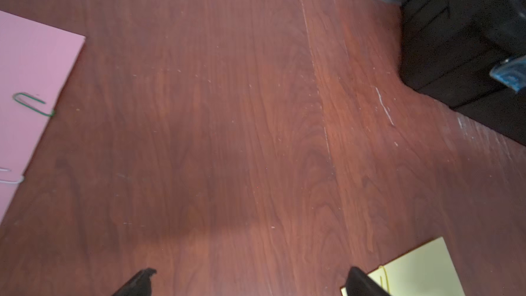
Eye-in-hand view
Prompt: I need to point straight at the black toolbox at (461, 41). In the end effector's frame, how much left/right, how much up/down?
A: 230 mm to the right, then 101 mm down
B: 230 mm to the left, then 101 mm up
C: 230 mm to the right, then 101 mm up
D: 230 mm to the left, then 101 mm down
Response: C

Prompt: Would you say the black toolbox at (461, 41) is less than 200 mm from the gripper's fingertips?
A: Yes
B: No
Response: B

